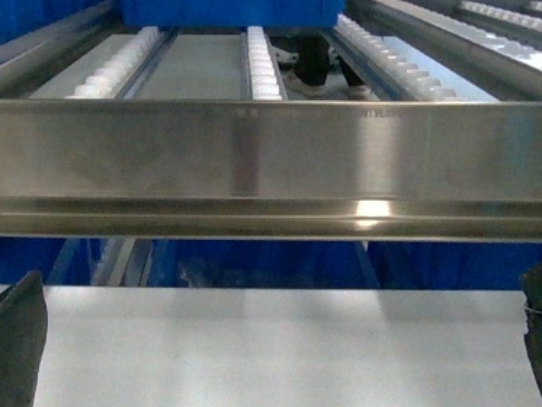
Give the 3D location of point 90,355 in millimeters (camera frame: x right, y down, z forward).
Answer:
(-127, 107, 408)

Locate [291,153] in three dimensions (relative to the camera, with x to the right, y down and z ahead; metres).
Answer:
(0.012, -0.032, 0.370)

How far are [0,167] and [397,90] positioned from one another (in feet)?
1.241

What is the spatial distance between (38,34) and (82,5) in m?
0.253

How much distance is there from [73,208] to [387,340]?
0.795 ft

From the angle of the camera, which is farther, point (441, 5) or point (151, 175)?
point (441, 5)

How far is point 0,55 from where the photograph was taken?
0.477 m

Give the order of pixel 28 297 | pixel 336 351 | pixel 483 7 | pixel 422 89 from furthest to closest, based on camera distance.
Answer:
pixel 483 7, pixel 422 89, pixel 336 351, pixel 28 297

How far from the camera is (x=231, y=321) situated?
1.457 ft

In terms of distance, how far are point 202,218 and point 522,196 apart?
0.210 m

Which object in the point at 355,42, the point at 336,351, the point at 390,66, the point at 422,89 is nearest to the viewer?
the point at 336,351

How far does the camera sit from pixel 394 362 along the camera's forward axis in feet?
1.381

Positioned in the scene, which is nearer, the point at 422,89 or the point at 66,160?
the point at 66,160

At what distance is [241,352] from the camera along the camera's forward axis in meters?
0.420

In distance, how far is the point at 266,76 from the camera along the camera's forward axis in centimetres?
55.0

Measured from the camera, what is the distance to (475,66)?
24.25 inches

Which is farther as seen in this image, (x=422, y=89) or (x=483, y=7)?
(x=483, y=7)

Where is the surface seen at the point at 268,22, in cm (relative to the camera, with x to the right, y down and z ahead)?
(-0.5, -26.4, 84.3)

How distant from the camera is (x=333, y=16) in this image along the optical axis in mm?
846

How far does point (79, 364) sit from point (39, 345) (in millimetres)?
329

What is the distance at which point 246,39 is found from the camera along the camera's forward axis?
0.766 metres

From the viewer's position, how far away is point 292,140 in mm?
366

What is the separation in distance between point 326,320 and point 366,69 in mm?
354
